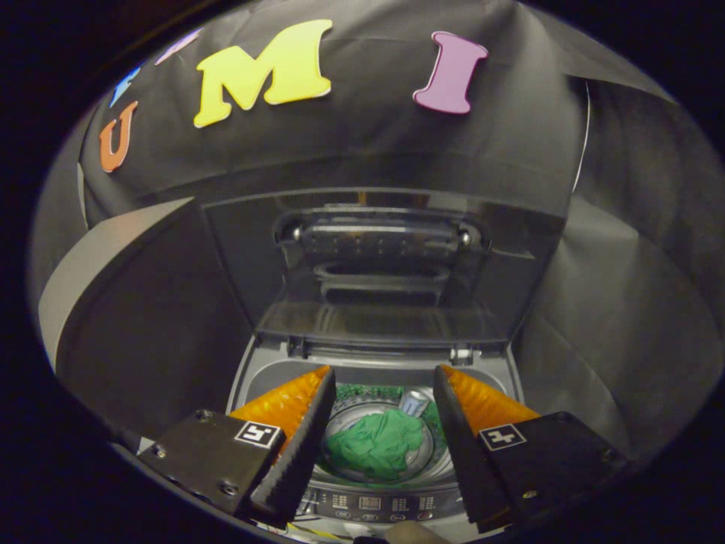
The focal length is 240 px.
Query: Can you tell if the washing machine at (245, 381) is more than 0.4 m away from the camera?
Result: No.
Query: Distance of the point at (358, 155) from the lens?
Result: 0.51 m.
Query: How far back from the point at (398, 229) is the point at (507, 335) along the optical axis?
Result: 0.07 m.
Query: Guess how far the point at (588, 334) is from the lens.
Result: 0.36 m.
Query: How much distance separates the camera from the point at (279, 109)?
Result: 0.41 m.
